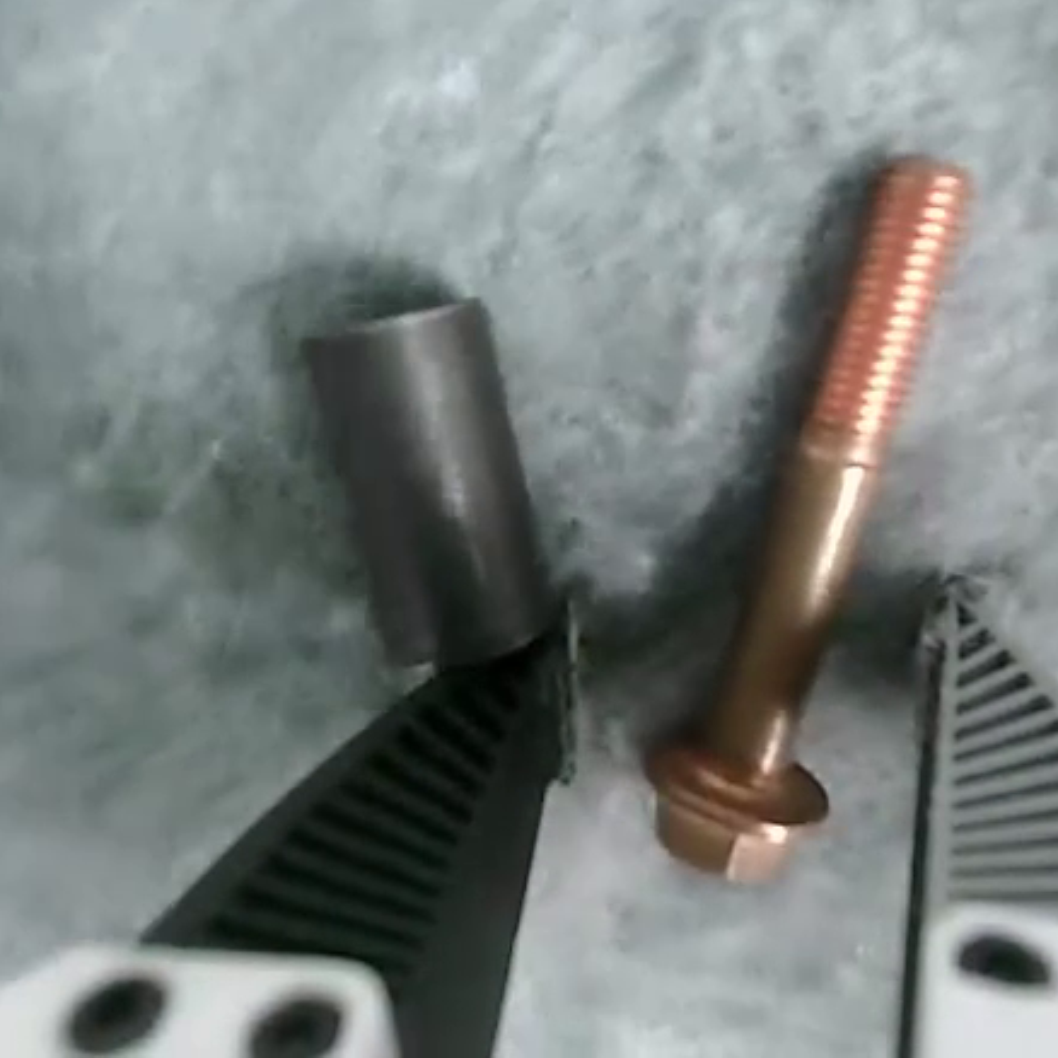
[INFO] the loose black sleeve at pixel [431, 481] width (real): 1.8 centimetres
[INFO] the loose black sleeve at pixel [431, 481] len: 3.5 centimetres
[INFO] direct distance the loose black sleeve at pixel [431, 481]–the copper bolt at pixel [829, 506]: 4.0 centimetres
